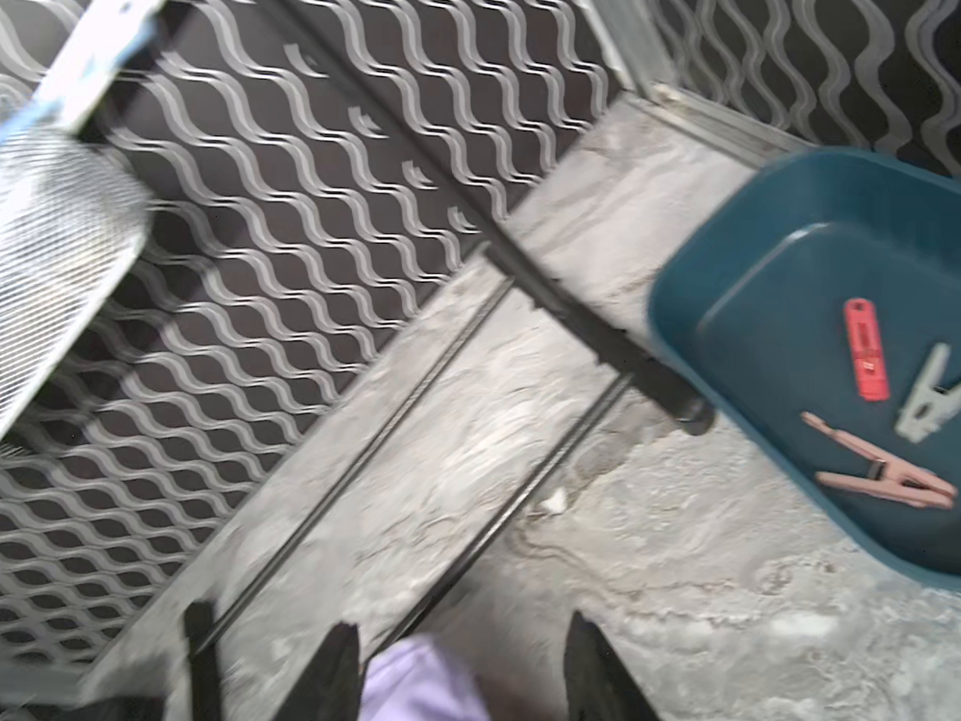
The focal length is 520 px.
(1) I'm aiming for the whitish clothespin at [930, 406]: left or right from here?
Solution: Right.
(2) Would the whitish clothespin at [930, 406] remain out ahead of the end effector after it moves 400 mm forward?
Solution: No.
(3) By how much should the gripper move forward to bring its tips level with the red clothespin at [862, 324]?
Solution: Approximately 9.8 in.
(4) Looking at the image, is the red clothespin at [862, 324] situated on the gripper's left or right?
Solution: Right.
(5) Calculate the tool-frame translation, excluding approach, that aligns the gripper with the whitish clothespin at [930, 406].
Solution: Right 10.3 in, down 2.7 in.
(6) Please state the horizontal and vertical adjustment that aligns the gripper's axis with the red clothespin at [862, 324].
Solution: Right 9.9 in, down 1.8 in.
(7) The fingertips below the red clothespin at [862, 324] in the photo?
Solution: Yes.
